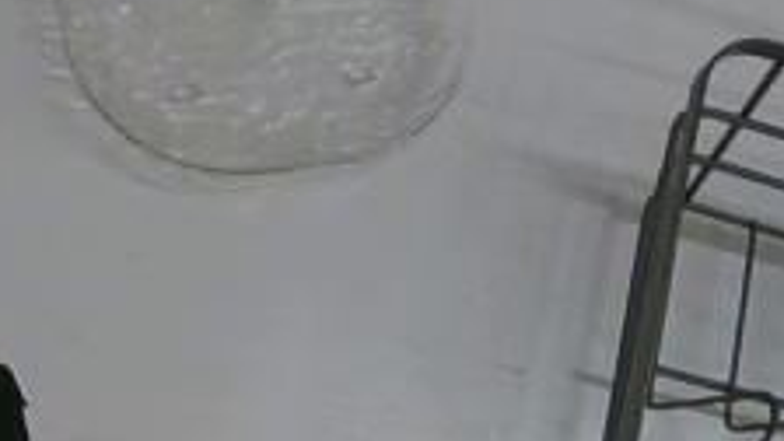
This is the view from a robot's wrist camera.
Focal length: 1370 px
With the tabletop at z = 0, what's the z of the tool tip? 31.0 cm
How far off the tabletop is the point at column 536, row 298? 0.0 cm
